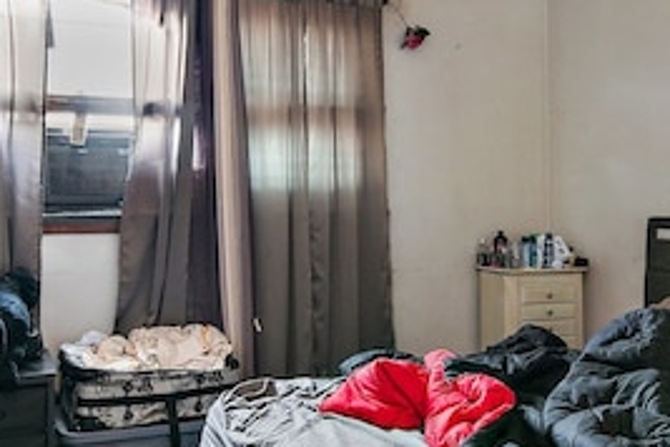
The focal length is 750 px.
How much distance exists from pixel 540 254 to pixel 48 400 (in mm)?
2513

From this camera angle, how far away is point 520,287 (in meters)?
3.85

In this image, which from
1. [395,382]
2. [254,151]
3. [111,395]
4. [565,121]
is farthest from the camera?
[565,121]

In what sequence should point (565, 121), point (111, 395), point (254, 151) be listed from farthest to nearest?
point (565, 121) > point (254, 151) > point (111, 395)

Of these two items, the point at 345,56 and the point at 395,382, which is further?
the point at 345,56

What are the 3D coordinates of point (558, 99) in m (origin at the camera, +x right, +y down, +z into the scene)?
(1.28, -0.71, 4.21)

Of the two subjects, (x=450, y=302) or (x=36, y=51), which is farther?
(x=450, y=302)

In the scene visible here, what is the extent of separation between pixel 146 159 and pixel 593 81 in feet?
7.79

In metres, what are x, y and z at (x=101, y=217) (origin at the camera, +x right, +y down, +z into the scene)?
(-1.02, -0.03, 3.28)

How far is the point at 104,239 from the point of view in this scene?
3304 millimetres

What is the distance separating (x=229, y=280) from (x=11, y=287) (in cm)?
90

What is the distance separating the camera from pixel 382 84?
3.80m

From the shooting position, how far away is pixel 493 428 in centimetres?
182

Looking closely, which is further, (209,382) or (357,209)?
(357,209)

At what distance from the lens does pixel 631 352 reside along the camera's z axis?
6.90 ft

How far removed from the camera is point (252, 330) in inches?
134

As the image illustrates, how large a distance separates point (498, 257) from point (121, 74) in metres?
2.16

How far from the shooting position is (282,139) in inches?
139

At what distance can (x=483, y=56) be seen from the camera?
13.5 ft

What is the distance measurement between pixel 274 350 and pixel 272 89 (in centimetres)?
122

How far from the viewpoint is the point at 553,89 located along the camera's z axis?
4.24 metres

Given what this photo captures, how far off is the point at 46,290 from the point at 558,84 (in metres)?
2.90

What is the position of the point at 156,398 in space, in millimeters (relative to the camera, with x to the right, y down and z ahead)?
(-690, 673, 2938)
